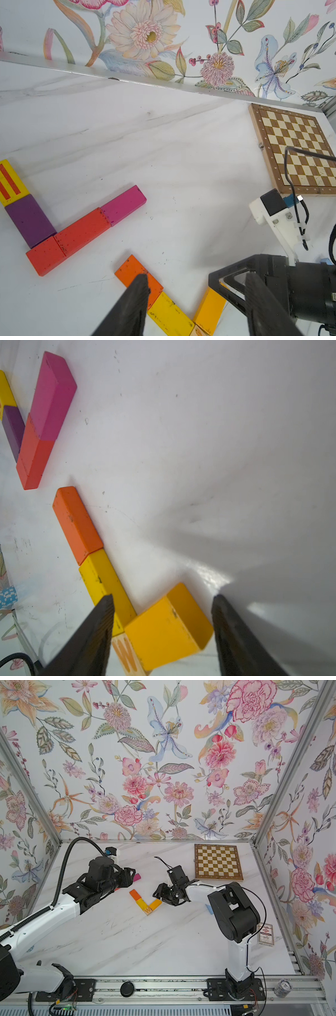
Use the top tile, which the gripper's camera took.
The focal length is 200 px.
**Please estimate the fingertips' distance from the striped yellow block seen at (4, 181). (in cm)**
Roughly 29.2 centimeters.

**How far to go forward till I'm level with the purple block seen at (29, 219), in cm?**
Roughly 13.1 centimeters.

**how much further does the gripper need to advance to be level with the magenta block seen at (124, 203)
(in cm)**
Roughly 17.9 centimeters.

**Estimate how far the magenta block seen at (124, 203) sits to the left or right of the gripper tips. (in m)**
Left 0.107 meters.

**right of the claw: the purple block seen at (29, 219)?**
No.

